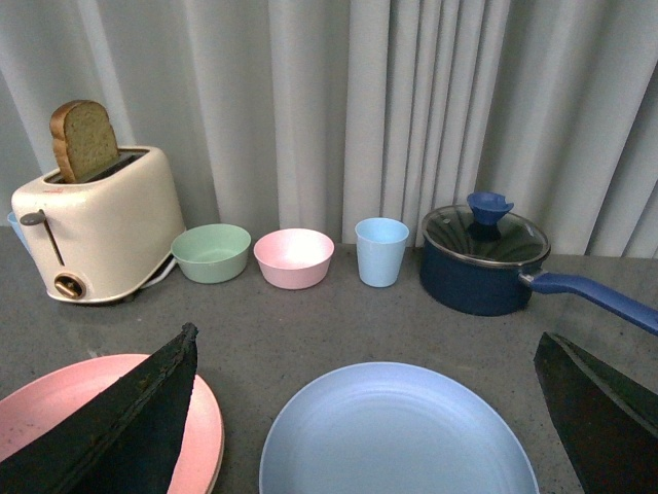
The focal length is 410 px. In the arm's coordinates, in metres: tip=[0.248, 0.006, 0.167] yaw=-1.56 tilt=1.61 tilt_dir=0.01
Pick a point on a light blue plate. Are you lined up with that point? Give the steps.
Light blue plate: at (382, 427)
Where the gripper would land if lowered vertically: below the image
Gap right in the image ~ 0.035 m
Gap up in the image ~ 0.190 m
Image right, in the arm's axes = (cos(yaw), sin(yaw)) = (cos(-1.56), sin(-1.56)) = (0.011, -1.000)
Image up, in the arm's axes = (-sin(yaw), cos(yaw)) = (1.000, 0.011)
Move = gap right * image right + gap up * image up = 0.035 * (0.011, -1.000) + 0.190 * (1.000, 0.011) = (0.190, -0.033) m
Target = tip + move = (0.248, 0.006) + (0.190, -0.033) = (0.438, -0.027) m
Length of the move = sqrt(0.190**2 + (-0.033)**2) = 0.193 m
Lined up (within 0.02 m)? 0.193 >= 0.02, so no
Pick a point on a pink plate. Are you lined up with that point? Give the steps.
Pink plate: at (42, 403)
Where the gripper would land if lowered vertically: below the image
Gap right in the image ~ -0.289 m
Gap up in the image ~ 0.197 m
Image right, in the arm's axes = (cos(yaw), sin(yaw)) = (cos(-1.56), sin(-1.56)) = (0.011, -1.000)
Image up, in the arm's axes = (-sin(yaw), cos(yaw)) = (1.000, 0.011)
Move = gap right * image right + gap up * image up = -0.289 * (0.011, -1.000) + 0.197 * (1.000, 0.011) = (0.194, 0.291) m
Target = tip + move = (0.248, 0.006) + (0.194, 0.291) = (0.442, 0.297) m
Length of the move = sqrt(0.194**2 + 0.291**2) = 0.350 m
Lined up (within 0.02 m)? 0.350 >= 0.02, so no
